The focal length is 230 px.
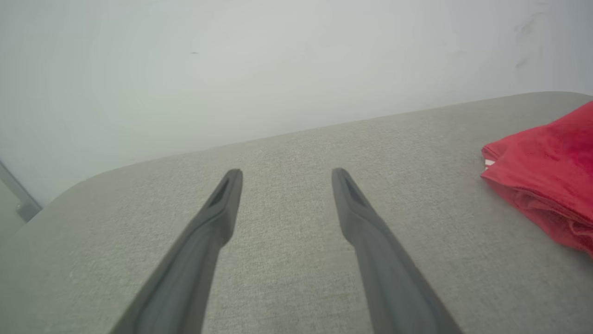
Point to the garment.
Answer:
(546, 176)

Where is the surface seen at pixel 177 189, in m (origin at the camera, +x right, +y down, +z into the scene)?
(-0.170, 0.044, 0.318)

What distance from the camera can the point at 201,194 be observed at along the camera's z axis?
11.72 inches

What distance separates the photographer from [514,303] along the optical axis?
150 millimetres

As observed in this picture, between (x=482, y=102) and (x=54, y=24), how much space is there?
903 millimetres

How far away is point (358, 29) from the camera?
1.671ft

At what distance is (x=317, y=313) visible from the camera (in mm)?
164

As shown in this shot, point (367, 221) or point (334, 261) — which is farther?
point (334, 261)

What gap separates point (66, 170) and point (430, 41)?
1.03 m

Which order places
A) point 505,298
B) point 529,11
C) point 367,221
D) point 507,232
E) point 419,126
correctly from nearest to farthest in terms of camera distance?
point 367,221
point 505,298
point 507,232
point 419,126
point 529,11

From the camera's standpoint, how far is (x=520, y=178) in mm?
198

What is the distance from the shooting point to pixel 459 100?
2.041 feet

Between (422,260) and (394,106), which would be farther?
(394,106)

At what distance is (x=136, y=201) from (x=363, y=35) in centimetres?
55.5

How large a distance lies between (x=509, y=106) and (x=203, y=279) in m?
0.56

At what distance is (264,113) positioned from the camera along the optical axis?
583mm

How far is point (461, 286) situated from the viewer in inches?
6.46

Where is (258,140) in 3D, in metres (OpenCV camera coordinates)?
(-0.072, -0.036, 0.427)
